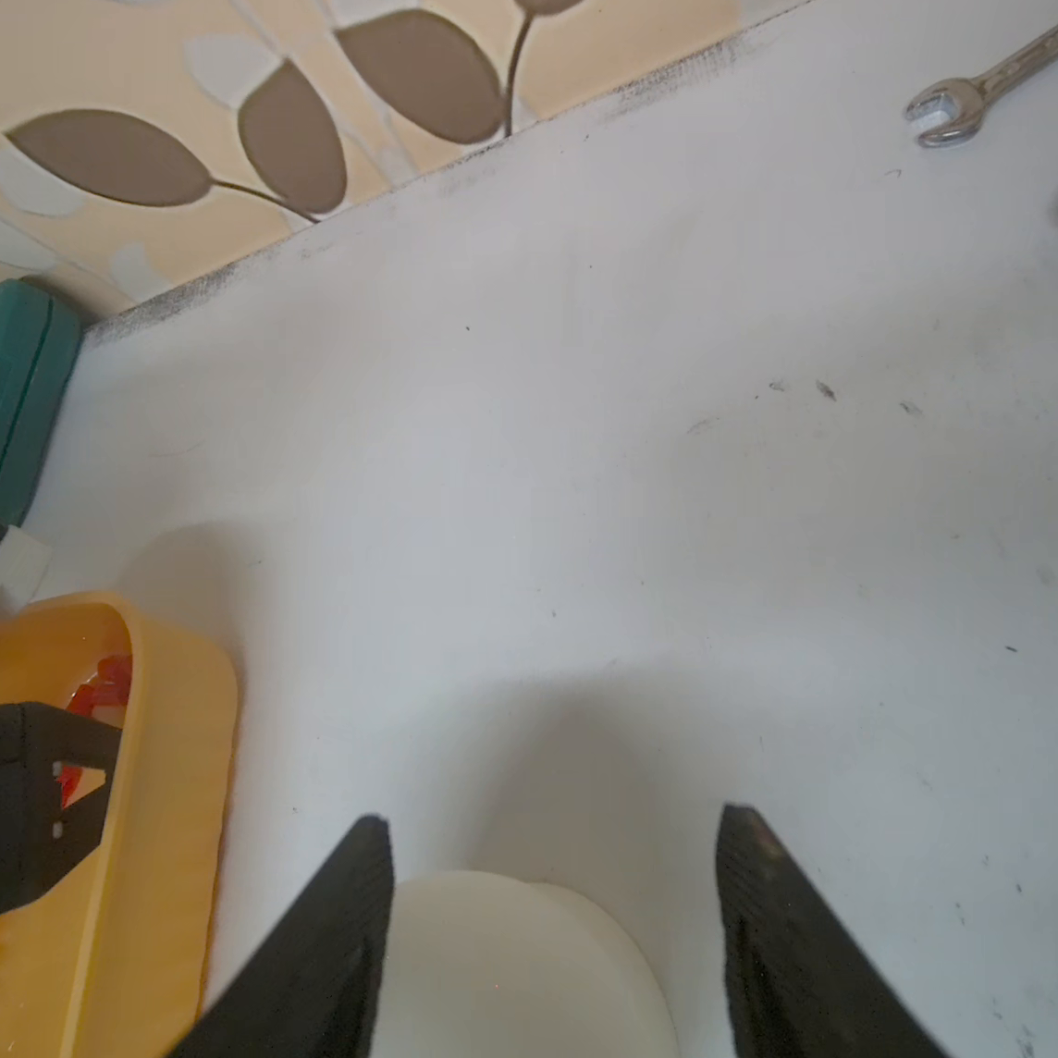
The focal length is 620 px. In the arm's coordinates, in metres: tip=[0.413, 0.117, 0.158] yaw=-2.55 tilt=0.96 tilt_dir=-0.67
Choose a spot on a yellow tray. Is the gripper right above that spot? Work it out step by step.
Yellow tray: pixel (89, 992)
Where the gripper would land: (715, 827)
Offset right in the image ≈ -0.217 m
Offset up in the image ≈ -0.054 m
Image right, in the arm's axes = (cos(yaw), sin(yaw)) = (cos(-2.55), sin(-2.55)) = (-0.830, -0.558)
Image up, in the arm's axes = (-sin(yaw), cos(yaw)) = (0.558, -0.830)
Move = offset right × image right + offset up × image up = -0.217 × (-0.830, -0.558) + (-0.054) × (0.558, -0.830) = (0.150, 0.166) m
New position = tip + move = (0.413, 0.117) + (0.150, 0.166) = (0.563, 0.283) m
Distance to move = √(0.150² + 0.166²) = 0.224 m
Lined up (within 0.02 m)? 0.224 ≥ 0.02, so no
